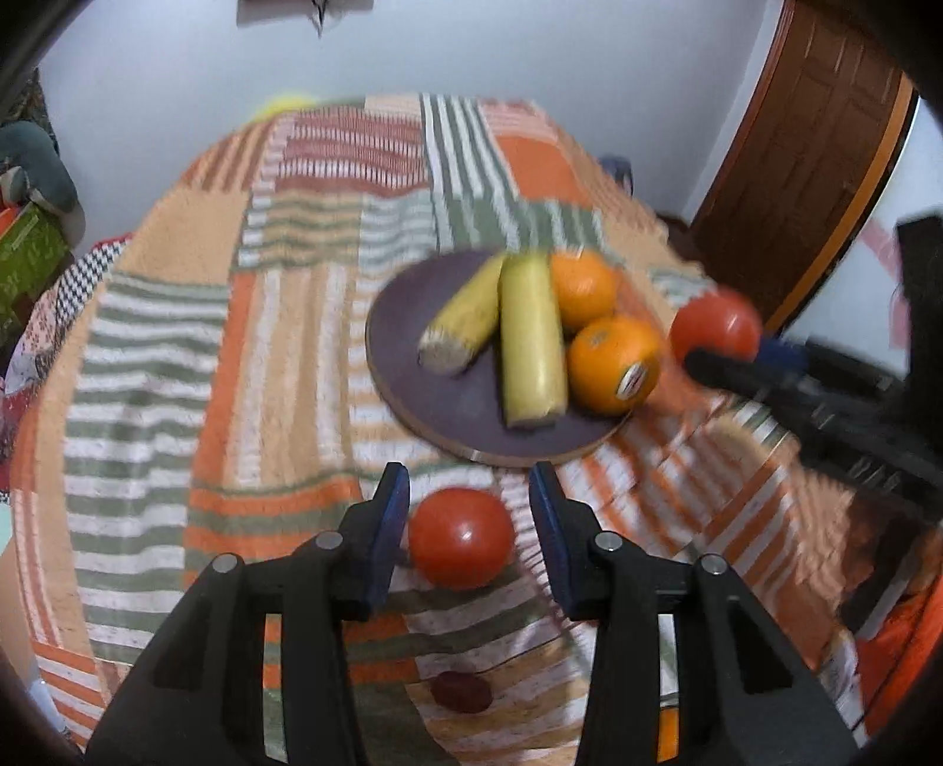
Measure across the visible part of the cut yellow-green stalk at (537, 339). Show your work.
Real span: about 3.6 cm
Opposite edges: (501, 341), (562, 338)
Span in the image = sqrt((562 - 501)^2 + (341 - 338)^2) = 61 px
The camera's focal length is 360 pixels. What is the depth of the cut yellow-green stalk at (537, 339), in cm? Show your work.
Distance = focal length * real span / span in the image = 360 * 3.6 / 61 = 21.2 cm
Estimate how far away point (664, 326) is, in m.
0.293
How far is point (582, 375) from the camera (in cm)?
20.6
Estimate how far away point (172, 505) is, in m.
0.138
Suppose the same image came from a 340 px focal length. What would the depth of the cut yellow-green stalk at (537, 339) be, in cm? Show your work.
Distance = focal length * real span / span in the image = 340 * 3.6 / 61 = 20.1 cm
